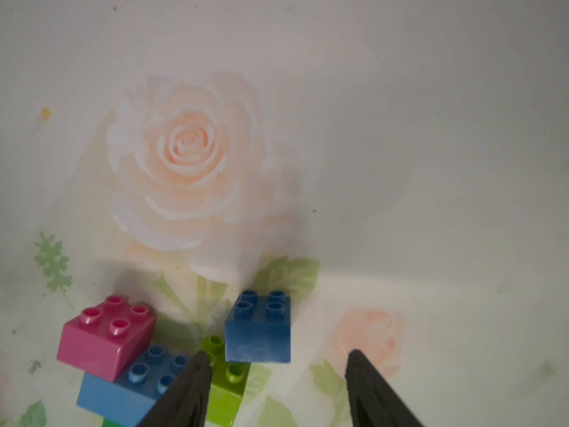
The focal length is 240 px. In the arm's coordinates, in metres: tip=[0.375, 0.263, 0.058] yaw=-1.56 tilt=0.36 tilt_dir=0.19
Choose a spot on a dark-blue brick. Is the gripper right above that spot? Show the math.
Dark-blue brick: at (257, 333)
Where the gripper would land: (282, 331)
Error right in the image ≈ -0.012 m
Error up in the image ≈ -0.001 m
Image right, in the arm's axes = (cos(yaw), sin(yaw)) = (cos(-1.56), sin(-1.56)) = (0.011, -1.000)
Image up, in the arm's axes = (-sin(yaw), cos(yaw)) = (1.000, 0.011)
Move = error right × image right + error up × image up = -0.012 × (0.011, -1.000) + (-0.001) × (1.000, 0.011) = (-0.001, 0.012) m
New position = tip + move = (0.375, 0.263) + (-0.001, 0.012) = (0.374, 0.275) m
Length of the move = √((-0.001)² + 0.012²) = 0.012 m
Lined up (within 0.02 m)? 0.012 < 0.02, so yes
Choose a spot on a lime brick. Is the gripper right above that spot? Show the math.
Lime brick: at (227, 384)
Where the gripper would land: (282, 331)
Error right in the image ≈ -0.029 m
Error up in the image ≈ -0.035 m
Image right, in the arm's axes = (cos(yaw), sin(yaw)) = (cos(-1.56), sin(-1.56)) = (0.011, -1.000)
Image up, in the arm's axes = (-sin(yaw), cos(yaw)) = (1.000, 0.011)
Move = error right × image right + error up × image up = -0.029 × (0.011, -1.000) + (-0.035) × (1.000, 0.011) = (-0.035, 0.029) m
New position = tip + move = (0.375, 0.263) + (-0.035, 0.029) = (0.340, 0.292) m
Length of the move = √((-0.035)² + 0.029²) = 0.045 m
Lined up (within 0.02 m)? 0.045 ≥ 0.02, so no
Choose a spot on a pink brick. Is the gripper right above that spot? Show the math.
Pink brick: at (105, 338)
Where the gripper would land: (282, 331)
Error right in the image ≈ -0.097 m
Error up in the image ≈ -0.013 m
Image right, in the arm's axes = (cos(yaw), sin(yaw)) = (cos(-1.56), sin(-1.56)) = (0.011, -1.000)
Image up, in the arm's axes = (-sin(yaw), cos(yaw)) = (1.000, 0.011)
Move = error right × image right + error up × image up = -0.097 × (0.011, -1.000) + (-0.013) × (1.000, 0.011) = (-0.014, 0.097) m
New position = tip + move = (0.375, 0.263) + (-0.014, 0.097) = (0.361, 0.360) m
Length of the move = √((-0.014)² + 0.097²) = 0.098 m
Lined up (within 0.02 m)? 0.098 ≥ 0.02, so no
